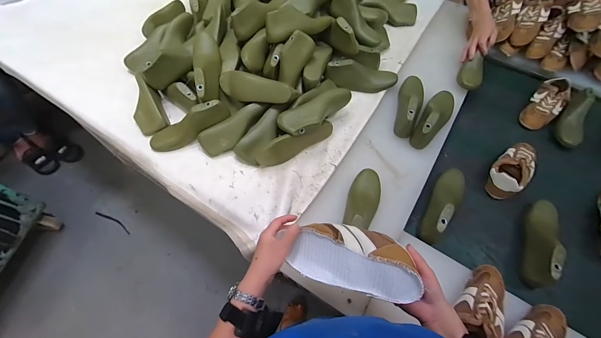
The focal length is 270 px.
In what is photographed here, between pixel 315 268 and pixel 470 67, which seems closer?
pixel 315 268

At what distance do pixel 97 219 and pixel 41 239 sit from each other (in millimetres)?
275

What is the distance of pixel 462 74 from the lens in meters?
0.934

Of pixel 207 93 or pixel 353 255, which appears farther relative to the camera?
pixel 207 93

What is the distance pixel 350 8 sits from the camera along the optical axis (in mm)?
881

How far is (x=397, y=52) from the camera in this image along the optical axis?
1.018m

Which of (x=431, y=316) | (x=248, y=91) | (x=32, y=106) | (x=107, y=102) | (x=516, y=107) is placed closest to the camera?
(x=431, y=316)

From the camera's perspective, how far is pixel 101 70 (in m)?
0.939

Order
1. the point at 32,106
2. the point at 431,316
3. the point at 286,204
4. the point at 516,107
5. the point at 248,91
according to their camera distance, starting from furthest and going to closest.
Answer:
1. the point at 32,106
2. the point at 516,107
3. the point at 248,91
4. the point at 286,204
5. the point at 431,316

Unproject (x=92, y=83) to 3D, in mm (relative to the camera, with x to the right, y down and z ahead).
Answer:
(-710, -292, 907)

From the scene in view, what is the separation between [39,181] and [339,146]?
6.139 ft

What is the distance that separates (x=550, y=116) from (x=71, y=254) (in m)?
2.193

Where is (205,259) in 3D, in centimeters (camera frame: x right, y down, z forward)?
(-51.3, 49.0, 143.7)

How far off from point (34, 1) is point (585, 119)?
2233mm

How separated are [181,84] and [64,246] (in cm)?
124.9

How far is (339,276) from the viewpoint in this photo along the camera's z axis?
42.9cm

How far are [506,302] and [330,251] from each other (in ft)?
1.502

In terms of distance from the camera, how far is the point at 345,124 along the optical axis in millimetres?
831

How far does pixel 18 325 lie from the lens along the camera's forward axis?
1.209 m

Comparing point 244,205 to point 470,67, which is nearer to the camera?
point 244,205

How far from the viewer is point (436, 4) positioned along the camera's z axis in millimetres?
1153

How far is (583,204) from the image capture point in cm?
78.6

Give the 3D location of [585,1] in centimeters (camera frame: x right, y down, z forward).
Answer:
(105.8, -62.2, 98.6)
